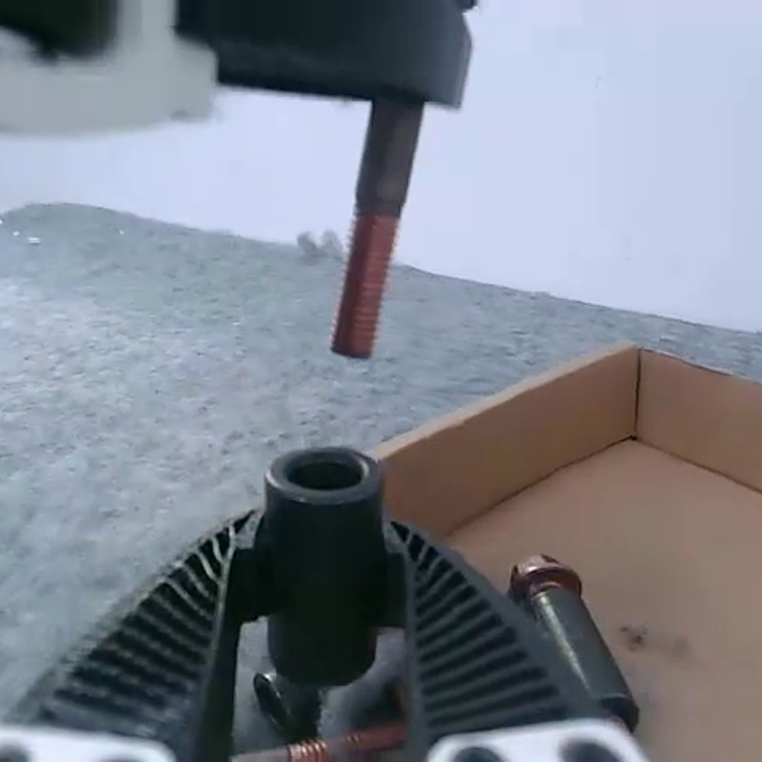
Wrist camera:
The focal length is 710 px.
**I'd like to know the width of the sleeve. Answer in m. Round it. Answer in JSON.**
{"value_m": 0.02}

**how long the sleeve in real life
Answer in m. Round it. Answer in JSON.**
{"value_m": 0.04}

